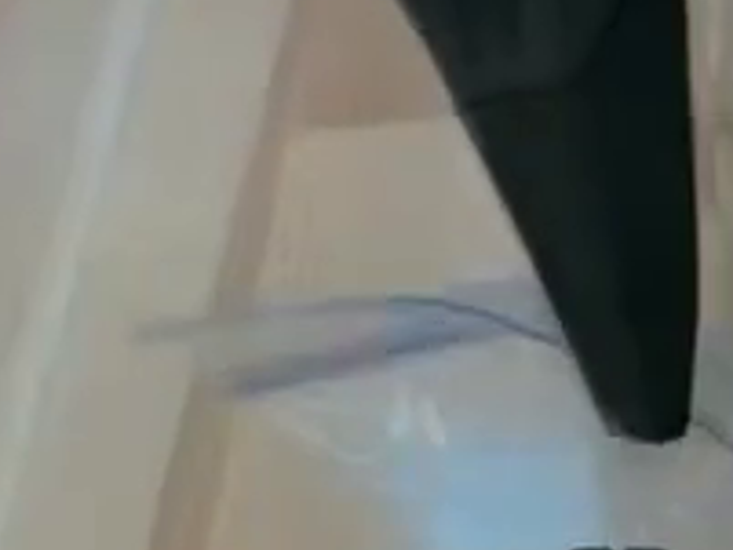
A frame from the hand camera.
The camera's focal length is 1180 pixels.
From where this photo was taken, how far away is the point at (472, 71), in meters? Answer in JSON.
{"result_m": 0.105}
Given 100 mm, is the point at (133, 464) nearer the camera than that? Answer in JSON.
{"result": false}
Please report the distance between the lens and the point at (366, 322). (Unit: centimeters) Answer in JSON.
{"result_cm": 23.8}
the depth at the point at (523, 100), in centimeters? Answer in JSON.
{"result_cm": 10.1}
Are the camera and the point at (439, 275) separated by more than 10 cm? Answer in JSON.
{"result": true}
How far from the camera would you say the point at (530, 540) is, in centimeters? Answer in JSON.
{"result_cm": 20.2}
